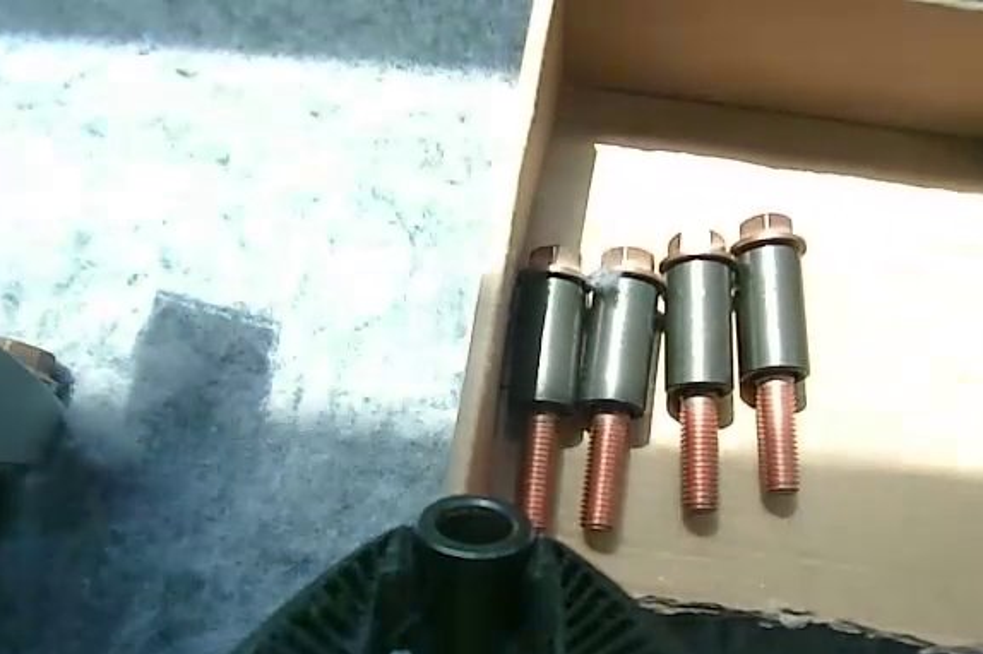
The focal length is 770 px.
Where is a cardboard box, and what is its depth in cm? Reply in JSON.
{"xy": [877, 120], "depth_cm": 23.3}
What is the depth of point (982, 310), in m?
0.219
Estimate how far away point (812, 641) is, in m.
0.196
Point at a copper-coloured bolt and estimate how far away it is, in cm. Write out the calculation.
Position in the image: (612, 428)
Edges: (598, 532), (613, 413)
Size in the image = sqrt((613 - 598)**2 + (532 - 413)**2) = 120 px
Real size ~ 3.1 cm
Distance from the camera = focal length * real size / size in the image = 770 * 3.1 / 120 = 19.9 cm
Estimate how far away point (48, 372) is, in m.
0.209
